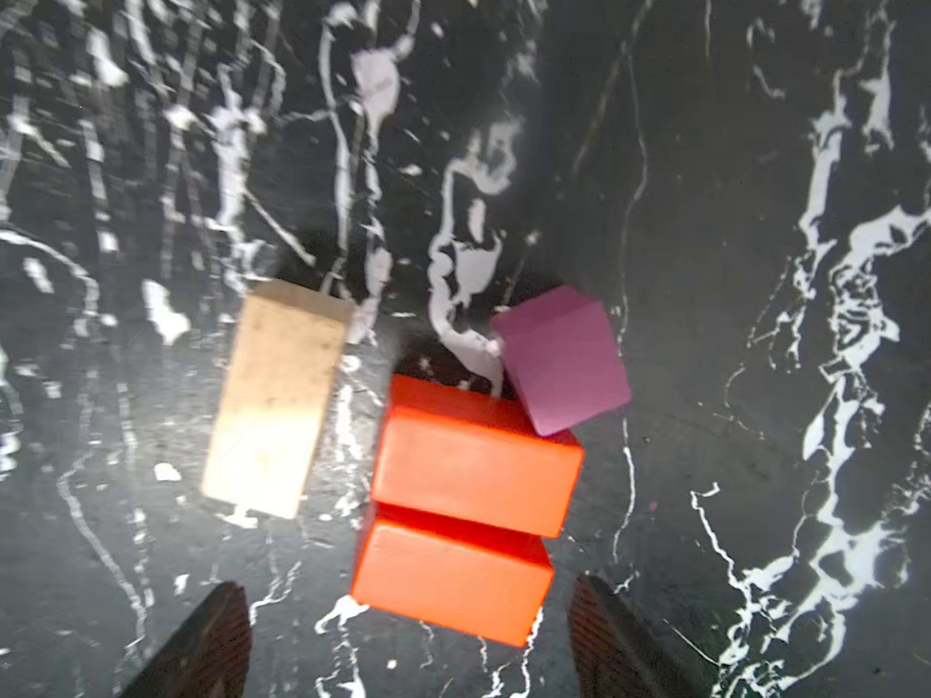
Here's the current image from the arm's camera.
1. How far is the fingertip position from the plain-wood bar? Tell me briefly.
Estimated at 7.0 cm.
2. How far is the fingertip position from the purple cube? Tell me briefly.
Estimated at 6.9 cm.
